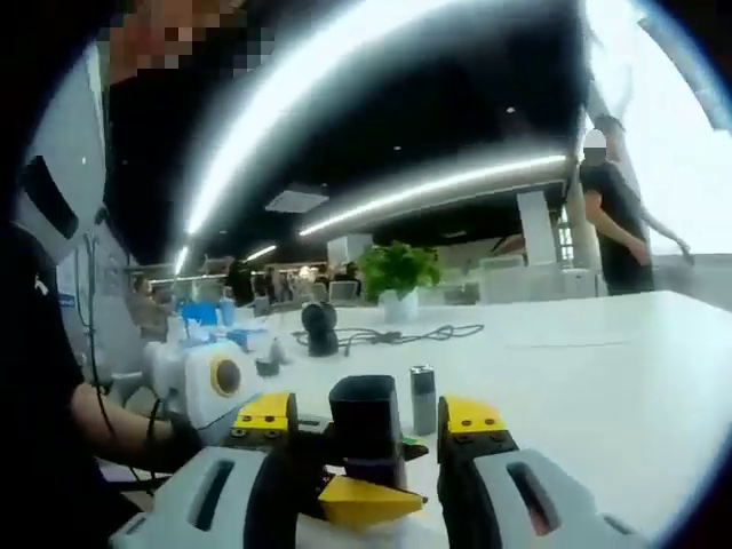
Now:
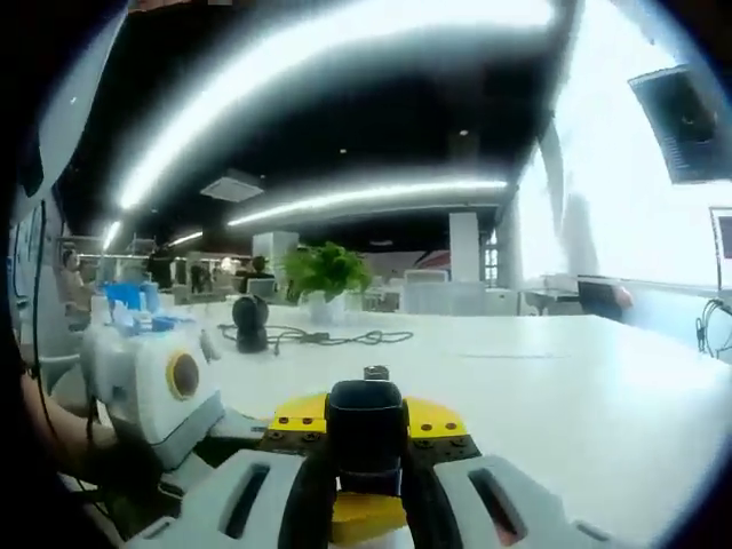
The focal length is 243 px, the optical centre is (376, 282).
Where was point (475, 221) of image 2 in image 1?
[543, 200]
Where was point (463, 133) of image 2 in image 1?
[510, 110]
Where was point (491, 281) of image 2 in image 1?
[568, 262]
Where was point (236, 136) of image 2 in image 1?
[288, 152]
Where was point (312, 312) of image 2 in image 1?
[387, 312]
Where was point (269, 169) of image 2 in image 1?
[328, 177]
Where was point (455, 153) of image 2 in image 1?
[508, 133]
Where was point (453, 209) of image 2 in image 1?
[519, 191]
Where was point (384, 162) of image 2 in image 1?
[441, 153]
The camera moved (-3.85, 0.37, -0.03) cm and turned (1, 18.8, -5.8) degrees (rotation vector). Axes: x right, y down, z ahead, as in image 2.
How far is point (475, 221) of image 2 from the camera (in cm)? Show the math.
Match in image 1: (543, 200)
Lens distortion: too large to triangulate
Depth ≈ 496.2 cm
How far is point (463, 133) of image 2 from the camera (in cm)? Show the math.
Match in image 1: (510, 110)
Lens distortion: too large to triangulate
Depth ≈ 241.1 cm
